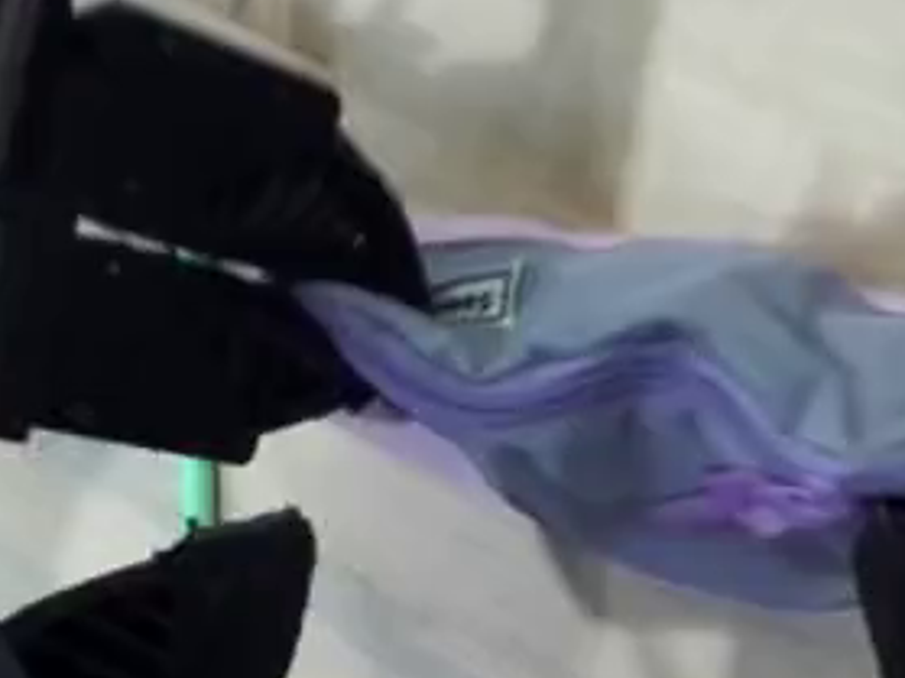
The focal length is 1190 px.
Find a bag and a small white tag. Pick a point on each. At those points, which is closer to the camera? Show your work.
Bag: pixel (673, 387), depth ≈ 26.8 cm
Small white tag: pixel (478, 300), depth ≈ 29.8 cm
Comparison: 26.8 < 29.8
Closer to the camera: bag
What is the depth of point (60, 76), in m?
0.224
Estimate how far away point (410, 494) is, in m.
0.380
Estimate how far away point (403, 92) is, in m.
0.359
